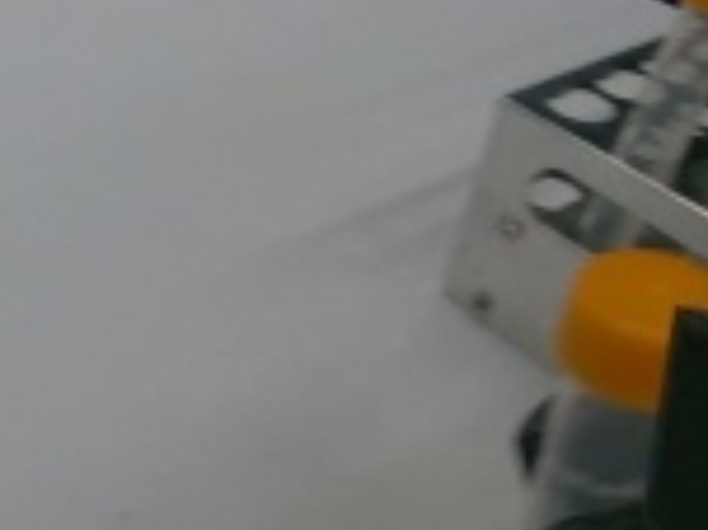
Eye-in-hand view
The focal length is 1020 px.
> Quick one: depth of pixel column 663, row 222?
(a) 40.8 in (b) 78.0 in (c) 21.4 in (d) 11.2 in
d
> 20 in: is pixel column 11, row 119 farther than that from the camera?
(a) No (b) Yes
a
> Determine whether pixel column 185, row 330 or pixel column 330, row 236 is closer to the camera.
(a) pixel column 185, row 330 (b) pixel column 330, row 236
a
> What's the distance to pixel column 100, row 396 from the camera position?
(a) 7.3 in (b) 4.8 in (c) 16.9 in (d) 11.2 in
d
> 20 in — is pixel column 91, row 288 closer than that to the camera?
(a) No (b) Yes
b
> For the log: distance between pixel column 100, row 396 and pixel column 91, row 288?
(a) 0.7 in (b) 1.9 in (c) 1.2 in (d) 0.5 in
b
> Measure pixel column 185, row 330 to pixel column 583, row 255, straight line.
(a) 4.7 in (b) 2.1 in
a
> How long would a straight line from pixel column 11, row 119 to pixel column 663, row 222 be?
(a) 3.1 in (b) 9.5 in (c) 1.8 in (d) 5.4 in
b
